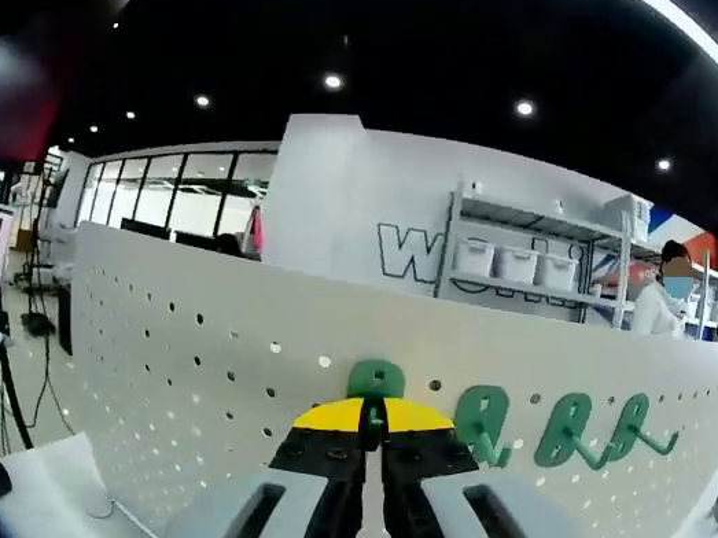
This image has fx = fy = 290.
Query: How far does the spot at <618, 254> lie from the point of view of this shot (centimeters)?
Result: 204.7
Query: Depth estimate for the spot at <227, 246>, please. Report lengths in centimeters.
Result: 205.9
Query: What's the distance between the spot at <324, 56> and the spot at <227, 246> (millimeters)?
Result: 1904
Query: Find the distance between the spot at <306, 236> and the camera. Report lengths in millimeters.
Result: 2512
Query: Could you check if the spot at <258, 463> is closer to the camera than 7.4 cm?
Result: No.
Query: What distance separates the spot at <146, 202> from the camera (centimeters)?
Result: 384.0
